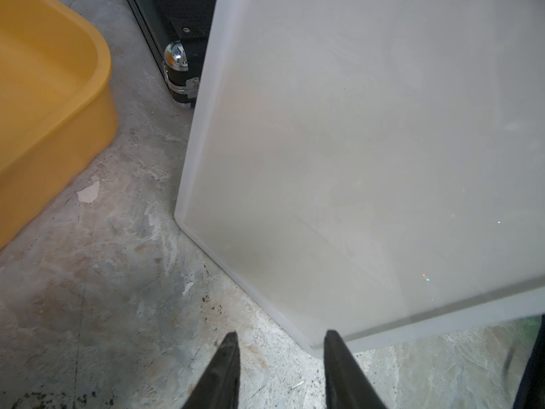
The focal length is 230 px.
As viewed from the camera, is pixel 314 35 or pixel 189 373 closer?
pixel 314 35

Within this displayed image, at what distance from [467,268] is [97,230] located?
24.4cm

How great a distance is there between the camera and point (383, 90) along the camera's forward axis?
0.263 ft

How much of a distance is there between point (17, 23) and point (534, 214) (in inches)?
14.62

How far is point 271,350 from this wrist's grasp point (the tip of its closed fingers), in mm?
111

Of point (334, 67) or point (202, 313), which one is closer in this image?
point (334, 67)

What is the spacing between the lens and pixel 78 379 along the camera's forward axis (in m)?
0.157

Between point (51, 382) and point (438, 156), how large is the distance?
0.250 meters

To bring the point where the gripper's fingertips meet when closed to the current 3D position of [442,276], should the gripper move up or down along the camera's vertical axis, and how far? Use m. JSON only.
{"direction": "up", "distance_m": 0.023}

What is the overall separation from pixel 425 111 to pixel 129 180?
22.7cm

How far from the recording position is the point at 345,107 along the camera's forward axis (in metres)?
0.089

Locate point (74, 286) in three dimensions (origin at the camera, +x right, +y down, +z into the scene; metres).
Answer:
(-0.146, 0.057, 0.175)

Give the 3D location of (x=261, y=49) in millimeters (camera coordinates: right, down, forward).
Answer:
(-5, -59, 95)

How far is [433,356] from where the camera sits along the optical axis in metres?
0.219

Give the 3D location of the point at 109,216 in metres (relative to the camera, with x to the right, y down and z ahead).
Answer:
(-0.137, 0.010, 0.198)

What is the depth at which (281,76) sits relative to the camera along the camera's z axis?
0.097m

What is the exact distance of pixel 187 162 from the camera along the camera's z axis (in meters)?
0.157

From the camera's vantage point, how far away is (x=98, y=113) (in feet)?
0.575

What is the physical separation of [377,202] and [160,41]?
0.755 feet

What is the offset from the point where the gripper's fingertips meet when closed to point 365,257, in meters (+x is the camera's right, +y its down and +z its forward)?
(0.044, -0.026, 0.022)

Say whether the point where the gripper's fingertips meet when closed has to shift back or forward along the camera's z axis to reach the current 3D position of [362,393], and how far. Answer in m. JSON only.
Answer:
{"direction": "back", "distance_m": 0.033}

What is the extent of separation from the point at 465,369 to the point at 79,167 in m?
0.397

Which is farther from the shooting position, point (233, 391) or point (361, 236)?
point (361, 236)

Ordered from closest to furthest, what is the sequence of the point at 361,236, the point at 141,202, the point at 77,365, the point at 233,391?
the point at 233,391 → the point at 361,236 → the point at 77,365 → the point at 141,202

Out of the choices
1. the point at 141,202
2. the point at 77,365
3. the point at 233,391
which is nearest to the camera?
the point at 233,391

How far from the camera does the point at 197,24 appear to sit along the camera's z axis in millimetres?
215

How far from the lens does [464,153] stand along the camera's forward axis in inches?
2.94
